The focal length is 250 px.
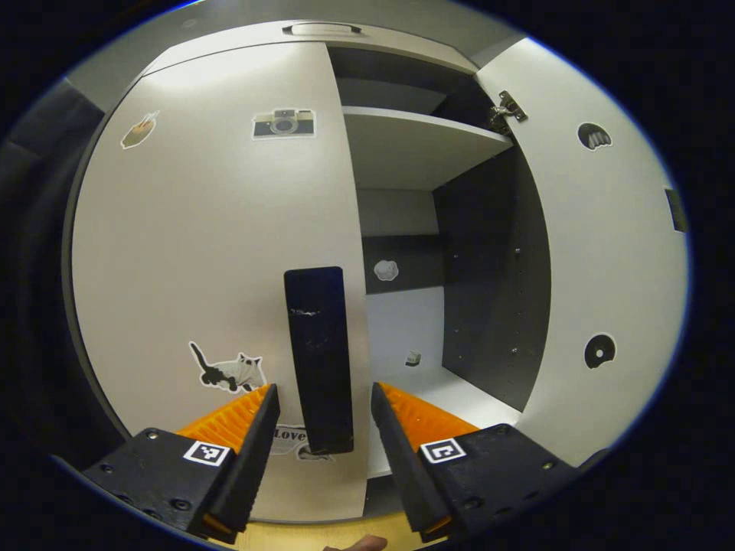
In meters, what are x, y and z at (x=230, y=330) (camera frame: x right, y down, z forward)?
(-0.089, 0.042, 0.139)

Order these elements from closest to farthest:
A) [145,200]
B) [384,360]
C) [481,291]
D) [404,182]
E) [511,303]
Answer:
[145,200] → [511,303] → [481,291] → [404,182] → [384,360]

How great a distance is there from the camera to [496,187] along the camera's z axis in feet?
1.04

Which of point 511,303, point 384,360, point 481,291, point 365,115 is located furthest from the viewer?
point 384,360

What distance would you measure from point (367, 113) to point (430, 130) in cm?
8.5

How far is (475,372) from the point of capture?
412mm

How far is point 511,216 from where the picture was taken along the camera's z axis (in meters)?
0.30

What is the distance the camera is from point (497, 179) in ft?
1.02

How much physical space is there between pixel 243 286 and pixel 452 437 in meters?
0.15

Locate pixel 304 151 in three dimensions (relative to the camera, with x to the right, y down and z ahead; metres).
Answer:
(-0.041, -0.103, 0.151)

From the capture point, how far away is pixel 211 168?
0.439ft

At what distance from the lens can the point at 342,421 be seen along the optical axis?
0.403 ft

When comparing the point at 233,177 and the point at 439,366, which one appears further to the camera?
the point at 439,366

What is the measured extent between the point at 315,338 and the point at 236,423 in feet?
0.22

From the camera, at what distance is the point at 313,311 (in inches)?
4.64

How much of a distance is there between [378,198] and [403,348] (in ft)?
1.24

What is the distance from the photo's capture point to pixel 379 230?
505 millimetres

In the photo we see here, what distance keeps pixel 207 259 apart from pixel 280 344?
0.08 meters

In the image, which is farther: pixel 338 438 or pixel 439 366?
pixel 439 366

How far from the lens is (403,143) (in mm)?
279

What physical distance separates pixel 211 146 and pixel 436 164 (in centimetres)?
33.5

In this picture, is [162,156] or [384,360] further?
[384,360]

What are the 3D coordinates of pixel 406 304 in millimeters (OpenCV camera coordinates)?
(85, 70, 524)
